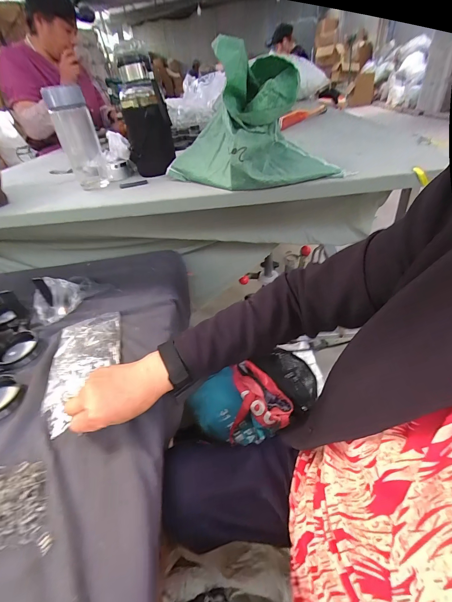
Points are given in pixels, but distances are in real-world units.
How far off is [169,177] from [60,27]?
50.28 inches

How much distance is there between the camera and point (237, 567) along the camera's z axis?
1.478ft

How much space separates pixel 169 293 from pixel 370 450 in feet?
1.490

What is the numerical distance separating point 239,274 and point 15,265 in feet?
1.955

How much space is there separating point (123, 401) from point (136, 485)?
0.297 ft

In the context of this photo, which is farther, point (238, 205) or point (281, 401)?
point (281, 401)

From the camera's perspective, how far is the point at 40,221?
0.541m

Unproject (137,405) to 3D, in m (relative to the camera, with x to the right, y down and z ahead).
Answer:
(-0.108, 0.129, 0.350)

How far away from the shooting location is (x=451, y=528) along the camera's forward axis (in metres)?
0.174

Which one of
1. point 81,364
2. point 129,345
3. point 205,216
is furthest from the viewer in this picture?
point 205,216

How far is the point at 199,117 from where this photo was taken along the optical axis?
4.151 feet

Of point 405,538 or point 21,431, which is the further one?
point 21,431

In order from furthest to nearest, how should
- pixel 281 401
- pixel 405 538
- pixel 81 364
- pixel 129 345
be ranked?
pixel 281 401 > pixel 129 345 > pixel 81 364 > pixel 405 538

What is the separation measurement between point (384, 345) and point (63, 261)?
796 mm

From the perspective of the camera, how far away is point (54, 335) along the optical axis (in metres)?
0.531

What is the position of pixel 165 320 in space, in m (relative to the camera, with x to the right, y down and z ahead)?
(-0.114, 0.037, 0.538)

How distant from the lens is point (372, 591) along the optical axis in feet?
0.696

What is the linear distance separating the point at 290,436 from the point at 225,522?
5.14 inches

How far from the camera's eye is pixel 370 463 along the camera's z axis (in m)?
0.228

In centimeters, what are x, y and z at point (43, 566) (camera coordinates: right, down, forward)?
(-17.3, 25.1, 27.1)

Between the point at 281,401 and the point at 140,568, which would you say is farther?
the point at 281,401

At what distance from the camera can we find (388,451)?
0.706 feet

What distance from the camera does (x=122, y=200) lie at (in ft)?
1.772
